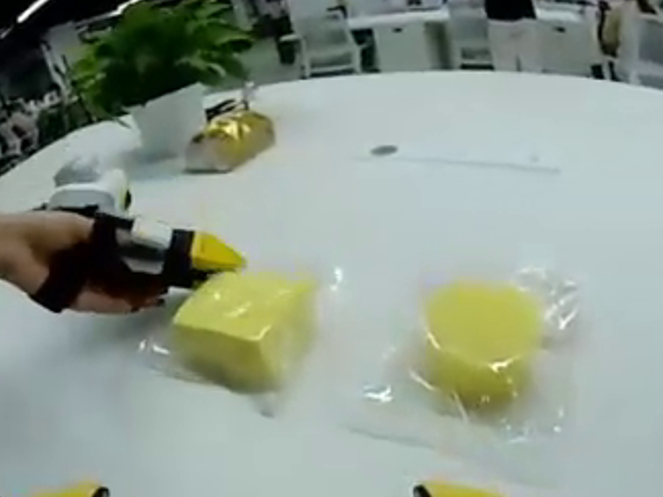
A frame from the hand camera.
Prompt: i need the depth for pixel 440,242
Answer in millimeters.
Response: approx. 398 millimeters

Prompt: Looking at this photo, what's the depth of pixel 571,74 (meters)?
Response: approx. 2.535 meters

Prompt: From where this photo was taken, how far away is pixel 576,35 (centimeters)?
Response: approx. 241.6 centimeters

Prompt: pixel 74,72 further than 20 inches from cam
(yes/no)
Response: yes

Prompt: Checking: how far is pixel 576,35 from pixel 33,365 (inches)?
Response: approx. 131.5 inches

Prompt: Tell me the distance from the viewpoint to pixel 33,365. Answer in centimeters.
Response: approx. 34.8 centimeters

